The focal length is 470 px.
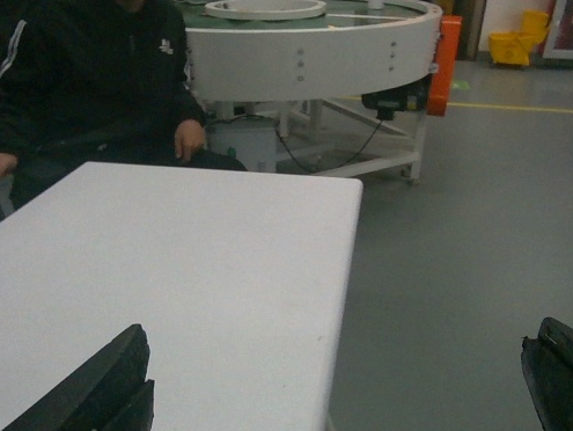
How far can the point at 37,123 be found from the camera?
1.262 m

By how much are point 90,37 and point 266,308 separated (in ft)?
3.595

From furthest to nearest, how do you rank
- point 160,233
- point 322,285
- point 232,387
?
point 160,233
point 322,285
point 232,387

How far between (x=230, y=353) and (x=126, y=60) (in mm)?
1129

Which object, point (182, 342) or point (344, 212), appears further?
point (344, 212)

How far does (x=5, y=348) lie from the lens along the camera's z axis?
1.501 feet

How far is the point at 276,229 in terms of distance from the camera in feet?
2.092

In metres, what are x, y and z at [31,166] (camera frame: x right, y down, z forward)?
(-0.628, -0.121, 1.175)

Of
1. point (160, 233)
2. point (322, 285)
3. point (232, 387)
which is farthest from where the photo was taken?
point (160, 233)

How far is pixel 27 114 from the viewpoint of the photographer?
4.106 ft

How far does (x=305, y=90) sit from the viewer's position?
1.643 metres

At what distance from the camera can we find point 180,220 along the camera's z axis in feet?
2.193

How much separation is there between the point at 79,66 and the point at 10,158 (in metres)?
0.307

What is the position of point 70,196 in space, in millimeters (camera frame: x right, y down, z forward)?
(-339, -29, 745)

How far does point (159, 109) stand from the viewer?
4.566 feet

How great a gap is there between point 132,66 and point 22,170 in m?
0.417

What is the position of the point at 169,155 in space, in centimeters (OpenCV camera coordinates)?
(-34.6, -17.6, 140.6)

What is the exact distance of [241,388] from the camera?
40.1cm

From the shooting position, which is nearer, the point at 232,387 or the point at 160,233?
the point at 232,387

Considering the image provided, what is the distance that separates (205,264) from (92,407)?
19.62 inches

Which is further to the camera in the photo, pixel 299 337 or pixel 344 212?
pixel 344 212

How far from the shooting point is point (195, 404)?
0.388 m
